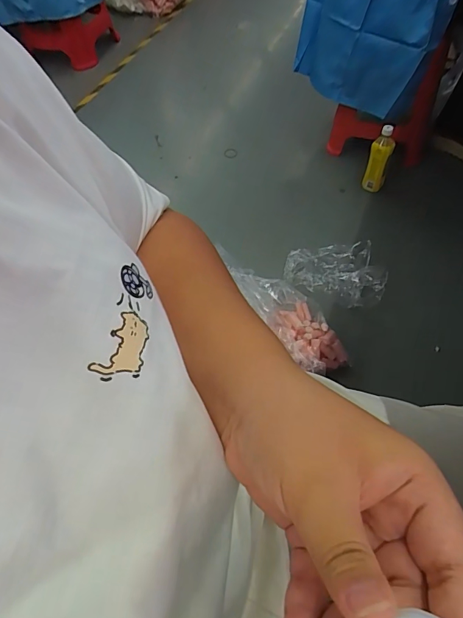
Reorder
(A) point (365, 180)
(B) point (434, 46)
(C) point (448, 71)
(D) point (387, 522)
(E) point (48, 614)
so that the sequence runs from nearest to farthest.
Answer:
(E) point (48, 614) → (D) point (387, 522) → (B) point (434, 46) → (A) point (365, 180) → (C) point (448, 71)

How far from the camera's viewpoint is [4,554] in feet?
0.48

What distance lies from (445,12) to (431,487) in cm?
116.8

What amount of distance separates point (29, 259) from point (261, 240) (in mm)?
1757

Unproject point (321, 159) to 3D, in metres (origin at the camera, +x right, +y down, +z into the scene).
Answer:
(0.348, -0.580, 1.543)

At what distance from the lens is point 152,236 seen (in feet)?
1.08

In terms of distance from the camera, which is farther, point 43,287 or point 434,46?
point 434,46

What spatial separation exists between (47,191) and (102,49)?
2443 millimetres

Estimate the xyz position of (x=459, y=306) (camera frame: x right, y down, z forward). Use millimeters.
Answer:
(544, -7, 951)

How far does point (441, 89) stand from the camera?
1524 mm

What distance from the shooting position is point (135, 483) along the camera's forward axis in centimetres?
17.7

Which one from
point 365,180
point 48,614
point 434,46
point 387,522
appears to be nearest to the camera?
point 48,614

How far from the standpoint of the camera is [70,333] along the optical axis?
17.0 cm

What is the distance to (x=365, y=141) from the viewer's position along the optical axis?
1333mm

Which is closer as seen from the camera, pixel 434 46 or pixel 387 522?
pixel 387 522

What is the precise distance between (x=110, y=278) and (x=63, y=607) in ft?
0.45

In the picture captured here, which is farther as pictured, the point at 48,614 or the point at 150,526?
the point at 150,526

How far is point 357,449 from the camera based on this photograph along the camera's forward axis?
18.3cm

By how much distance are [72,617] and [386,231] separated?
1.51 m

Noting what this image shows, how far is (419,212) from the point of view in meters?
1.37

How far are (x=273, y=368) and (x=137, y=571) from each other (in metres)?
0.11

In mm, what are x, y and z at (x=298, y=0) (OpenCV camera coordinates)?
(361, -1665, 2152)

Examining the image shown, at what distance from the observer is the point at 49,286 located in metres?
0.16
